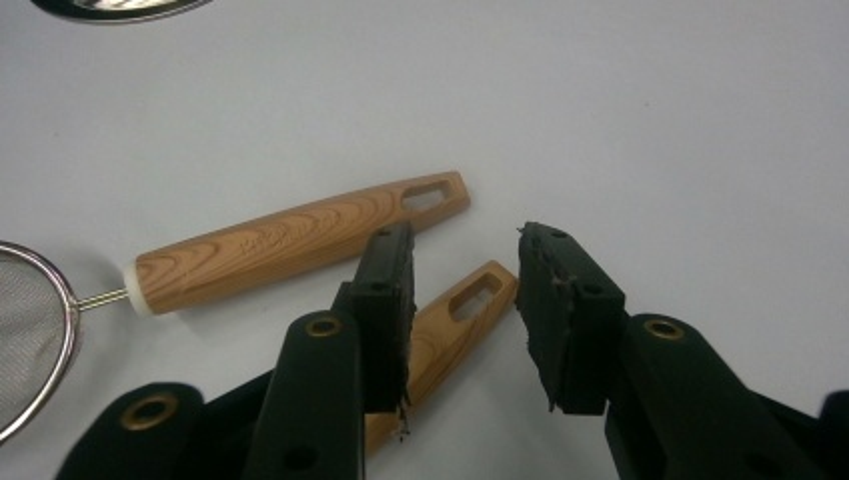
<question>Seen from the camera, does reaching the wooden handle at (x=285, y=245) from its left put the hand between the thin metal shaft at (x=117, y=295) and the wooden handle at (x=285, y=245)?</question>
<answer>yes</answer>
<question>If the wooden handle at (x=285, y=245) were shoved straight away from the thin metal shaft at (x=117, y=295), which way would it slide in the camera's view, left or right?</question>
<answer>right</answer>
